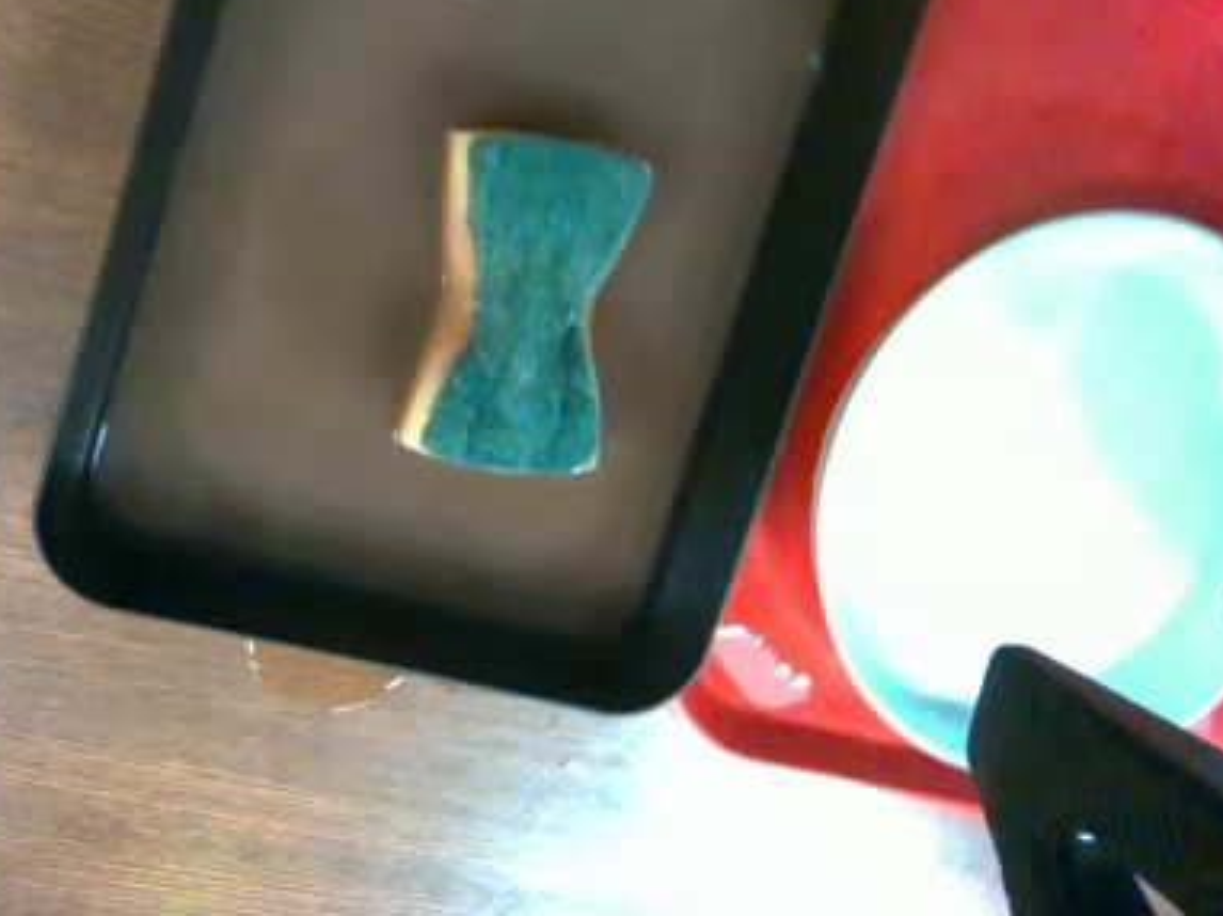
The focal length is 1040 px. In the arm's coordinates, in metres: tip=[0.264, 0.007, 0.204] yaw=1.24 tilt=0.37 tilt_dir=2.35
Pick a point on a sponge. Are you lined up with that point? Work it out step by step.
Sponge: pixel (549, 196)
Where the gripper would land: (346, 368)
Gap right in the image ≈ 0.052 m
Gap up in the image ≈ 0.049 m
Image right, in the arm's axes = (cos(yaw), sin(yaw)) = (cos(1.24), sin(1.24)) = (0.325, 0.946)
Image up, in the arm's axes = (-sin(yaw), cos(yaw)) = (-0.946, 0.325)
Move = gap right · image right + gap up · image up = 0.052 · (0.325, 0.946) + 0.049 · (-0.946, 0.325) = (-0.029, 0.065) m
Target = tip + move = (0.264, 0.007) + (-0.029, 0.065) = (0.235, 0.072) m
Distance to move = √((-0.029)² + 0.065²) = 0.071 m
Lined up (within 0.02 m)? 0.071 ≥ 0.02, so no
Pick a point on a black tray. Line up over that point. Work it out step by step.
Black tray: pixel (606, 661)
Where the gripper would land: (346, 368)
Gap right in the image ≈ 0.080 m
Gap up in the image ≈ -0.094 m
Image right, in the arm's axes = (cos(yaw), sin(yaw)) = (cos(1.24), sin(1.24)) = (0.325, 0.946)
Image up, in the arm's axes = (-sin(yaw), cos(yaw)) = (-0.946, 0.325)
Move = gap right · image right + gap up · image up = 0.080 · (0.325, 0.946) + (-0.094) · (-0.946, 0.325) = (0.115, 0.045) m
Target = tip + move = (0.264, 0.007) + (0.115, 0.045) = (0.379, 0.052) m
Distance to move = √(0.115² + 0.045²) = 0.123 m
Lined up before the move (within 0.02 m)? 0.123 ≥ 0.02, so no
